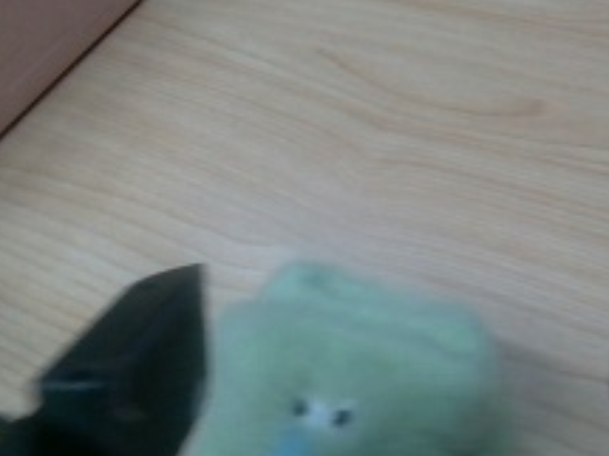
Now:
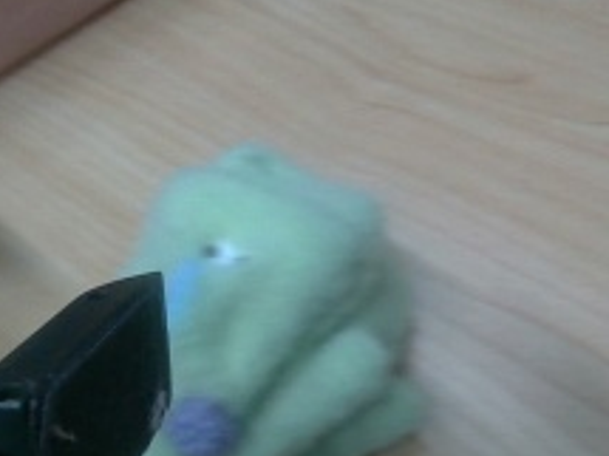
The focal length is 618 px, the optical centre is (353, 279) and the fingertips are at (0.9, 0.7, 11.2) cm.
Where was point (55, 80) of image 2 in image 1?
[9, 186]
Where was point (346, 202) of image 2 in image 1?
[449, 327]
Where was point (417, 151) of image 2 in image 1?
[449, 210]
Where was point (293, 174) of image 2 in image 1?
[358, 287]
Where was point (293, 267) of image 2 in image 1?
[415, 422]
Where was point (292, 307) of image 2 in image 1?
out of view
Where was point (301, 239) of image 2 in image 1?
[415, 386]
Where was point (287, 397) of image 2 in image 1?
out of view
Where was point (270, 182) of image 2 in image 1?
[343, 308]
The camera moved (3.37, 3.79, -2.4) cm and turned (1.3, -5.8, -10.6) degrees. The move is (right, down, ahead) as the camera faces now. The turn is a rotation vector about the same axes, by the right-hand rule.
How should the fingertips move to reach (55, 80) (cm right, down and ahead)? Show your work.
Match in image 1: (9, 186)
Lens distortion: small
With the camera's turn undone = (9, 186) rotated by (-1.3, 5.8, 10.6) degrees = (108, 151)
Parallax in y = 151 - 80 = 71 px
Pixels from centre = 151 - 279 = -128 px
Depth = (focal length * move down - pixels from centre * move ahead) / parallax = (618 * 3.79 - (-128) * (-2.4)) / 71 = (2342.22 - 307.2) / 71 = 2035.02 / 71 = 28.7 cm
Right of the camera = (x - centre x) * depth / focal length = (55 - 353) * 28.7 / 618 = -13.8 cm
Down from the camera = (y - centre y) * depth / focal length = (80 - 279) * 28.7 / 618 = -9.2 cm
Offset = (right, down, depth) - fingertips = (-13.8, -9.2, 28.7) - (0.9, 0.7, 11.2) = (-14.7, -9.9, 17.5) cm
If I closed now, would that point be between the fingertips? no
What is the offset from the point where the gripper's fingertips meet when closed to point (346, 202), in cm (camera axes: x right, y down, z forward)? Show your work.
Match in image 1: (449, 327)
Lens distortion: small
With the camera's turn undone = (449, 327) rotated by (-1.3, 5.8, 10.6) degrees = (502, 365)
Parallax in y = 365 - 202 = 163 px
Pixels from centre = 365 - 279 = 86 px
Depth = (focal length * move down - pixels from centre * move ahead) / parallax = (618 * 3.79 - 86 * (-2.4)) / 163 = (2342.22 - (-206.4)) / 163 = 2548.62 / 163 = 15.6 cm
Right of the camera = (x - centre x) * depth / focal length = (346 - 353) * 15.6 / 618 = -0.2 cm
Down from the camera = (y - centre y) * depth / focal length = (202 - 279) * 15.6 / 618 = -1.9 cm
Offset = (right, down, depth) - fingertips = (-0.2, -1.9, 15.6) - (0.9, 0.7, 11.2) = (-1.1, -2.6, 4.4) cm
If I closed now, would that point be between the fingertips? no
